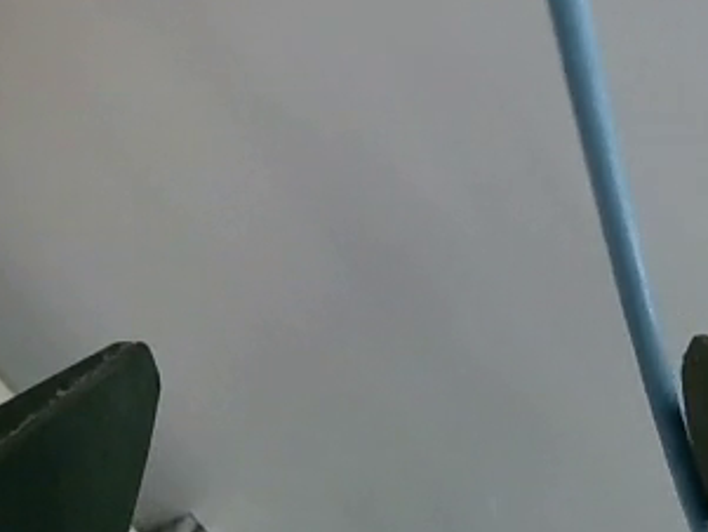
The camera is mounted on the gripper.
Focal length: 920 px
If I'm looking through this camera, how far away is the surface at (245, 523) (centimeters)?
76.8 cm
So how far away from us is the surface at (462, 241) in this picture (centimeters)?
62.2 cm
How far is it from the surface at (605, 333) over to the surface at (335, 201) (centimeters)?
20.7 cm
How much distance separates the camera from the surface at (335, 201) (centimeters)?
62.9 cm
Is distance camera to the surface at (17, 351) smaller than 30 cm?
no
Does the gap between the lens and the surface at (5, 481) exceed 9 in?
no
